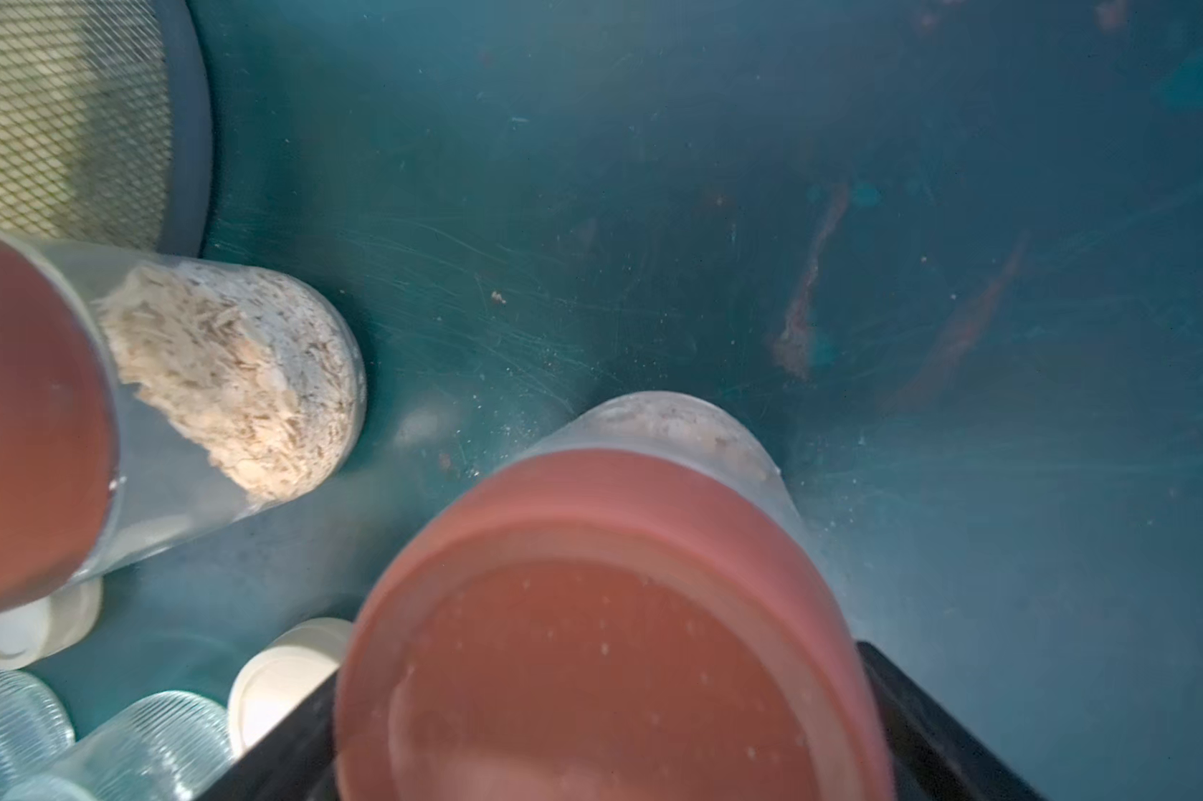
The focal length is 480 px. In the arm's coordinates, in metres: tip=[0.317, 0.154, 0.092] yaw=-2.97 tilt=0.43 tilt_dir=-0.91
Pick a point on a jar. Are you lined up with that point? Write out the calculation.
Jar: pixel (143, 392)
Going straight down, the gripper lands at: (603, 677)
Gap right in the image ≈ -0.108 m
Gap up in the image ≈ 0.050 m
Image right, in the arm's axes = (cos(yaw), sin(yaw)) = (cos(-2.97), sin(-2.97)) = (-0.985, -0.171)
Image up, in the arm's axes = (-sin(yaw), cos(yaw)) = (0.171, -0.985)
Move = gap right * image right + gap up * image up = -0.108 * (-0.985, -0.171) + 0.050 * (0.171, -0.985) = (0.115, -0.031) m
New position = tip + move = (0.317, 0.154) + (0.115, -0.031) = (0.432, 0.123) m
Distance to move = sqrt(0.115^2 + (-0.031)^2) = 0.119 m
Lined up (within 0.02 m)? 0.119 >= 0.02, so no
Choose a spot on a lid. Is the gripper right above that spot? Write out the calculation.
Lid: pixel (281, 675)
Going straight down, the gripper lands at: (603, 677)
Gap right in the image ≈ -0.145 m
Gap up in the image ≈ -0.060 m
Image right, in the arm's axes = (cos(yaw), sin(yaw)) = (cos(-2.97), sin(-2.97)) = (-0.985, -0.171)
Image up, in the arm's axes = (-sin(yaw), cos(yaw)) = (0.171, -0.985)
Move = gap right * image right + gap up * image up = -0.145 * (-0.985, -0.171) + (-0.060) * (0.171, -0.985) = (0.133, 0.084) m
New position = tip + move = (0.317, 0.154) + (0.133, 0.084) = (0.450, 0.238) m
Distance to move = sqrt(0.133^2 + 0.084^2) = 0.157 m
Lined up (within 0.02 m)? 0.157 >= 0.02, so no
